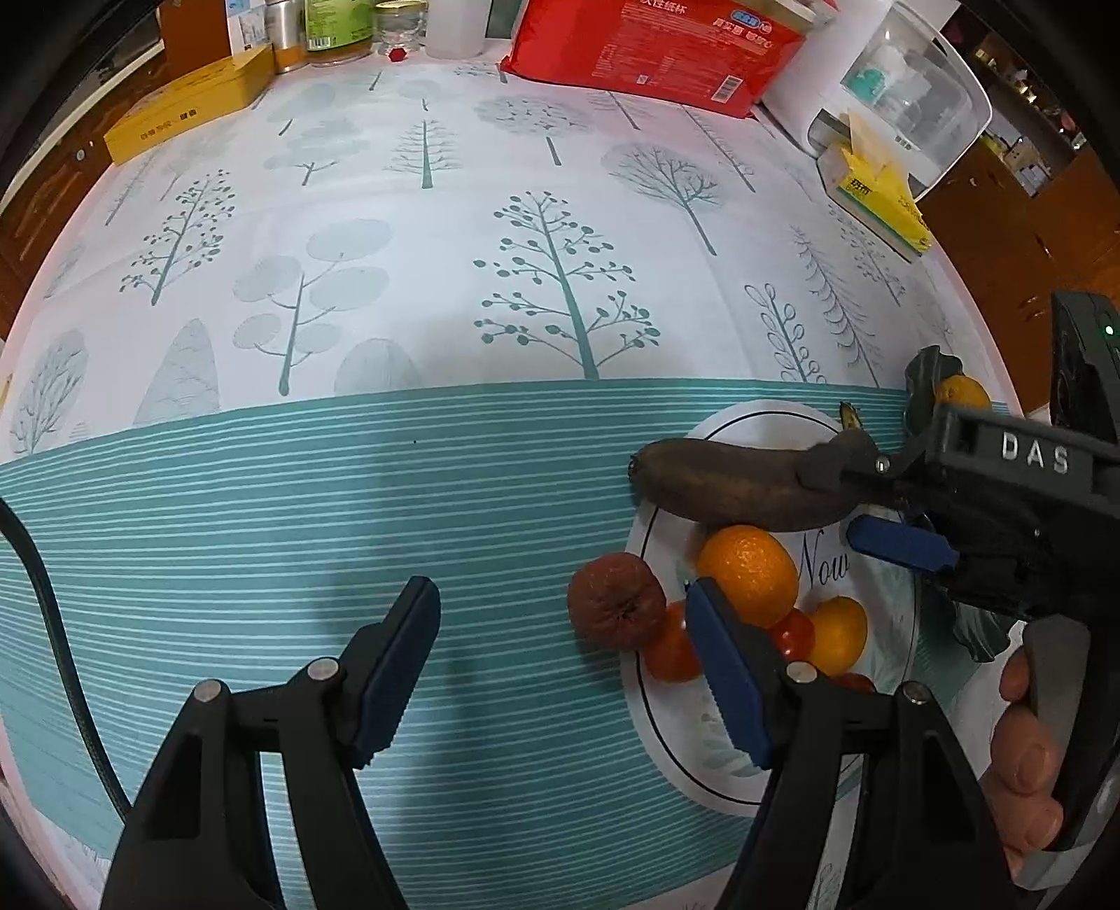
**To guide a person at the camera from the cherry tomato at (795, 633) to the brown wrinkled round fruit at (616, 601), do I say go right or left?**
Left

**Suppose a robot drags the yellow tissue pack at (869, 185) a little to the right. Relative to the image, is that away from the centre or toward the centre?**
Away from the centre

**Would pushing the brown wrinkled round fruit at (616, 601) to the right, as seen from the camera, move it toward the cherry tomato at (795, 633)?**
Yes

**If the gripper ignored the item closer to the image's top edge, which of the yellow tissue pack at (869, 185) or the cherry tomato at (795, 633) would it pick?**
The cherry tomato

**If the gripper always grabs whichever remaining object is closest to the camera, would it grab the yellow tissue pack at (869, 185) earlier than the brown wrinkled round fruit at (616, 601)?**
No

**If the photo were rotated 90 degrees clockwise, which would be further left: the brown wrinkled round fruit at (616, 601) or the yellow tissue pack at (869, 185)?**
The brown wrinkled round fruit

